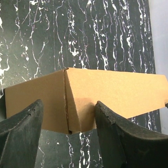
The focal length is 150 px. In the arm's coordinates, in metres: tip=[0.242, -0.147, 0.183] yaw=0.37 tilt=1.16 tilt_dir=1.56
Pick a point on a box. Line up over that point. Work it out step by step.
Box: pixel (93, 96)
Where the gripper would land: (68, 103)
Offset right in the image ≈ 0.024 m
Offset up in the image ≈ 0.008 m
Image right, in the arm's axes = (cos(yaw), sin(yaw)) = (cos(0.37), sin(0.37)) = (0.932, 0.362)
Image up, in the arm's axes = (-sin(yaw), cos(yaw)) = (-0.362, 0.932)
Move = offset right × image right + offset up × image up = 0.024 × (0.932, 0.362) + 0.008 × (-0.362, 0.932) = (0.019, 0.016) m
Target = tip + move = (0.242, -0.147) + (0.019, 0.016) = (0.261, -0.131) m
Distance to move = √(0.019² + 0.016²) = 0.025 m
Lined up already (within 0.02 m)? 0.025 ≥ 0.02, so no
